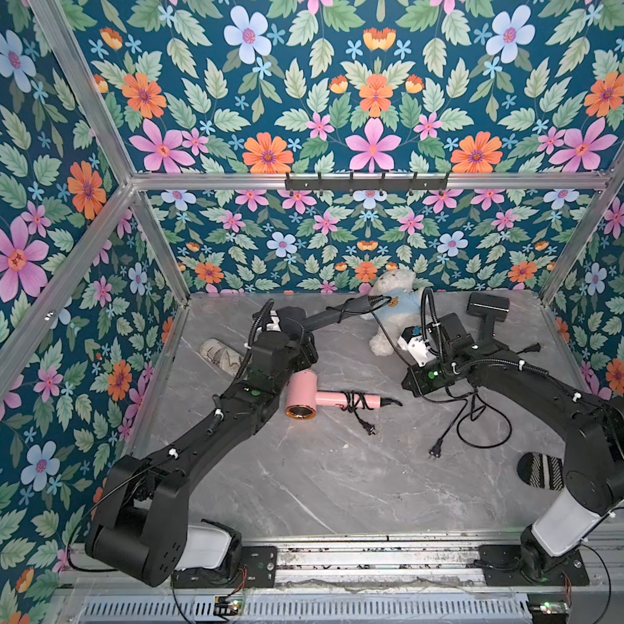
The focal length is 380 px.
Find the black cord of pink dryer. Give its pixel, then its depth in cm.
(356, 400), 93.9 cm
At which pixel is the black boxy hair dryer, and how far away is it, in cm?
(492, 308), 112.2 cm
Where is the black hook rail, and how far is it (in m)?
(380, 184), 0.940 m
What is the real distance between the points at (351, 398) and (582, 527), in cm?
52.0
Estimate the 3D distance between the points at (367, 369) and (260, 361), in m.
0.459
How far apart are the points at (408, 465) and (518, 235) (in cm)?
71.7
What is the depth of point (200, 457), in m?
0.491
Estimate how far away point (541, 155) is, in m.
0.917
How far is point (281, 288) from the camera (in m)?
1.249
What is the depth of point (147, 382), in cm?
107.7
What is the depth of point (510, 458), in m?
0.891
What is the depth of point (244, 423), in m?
0.581
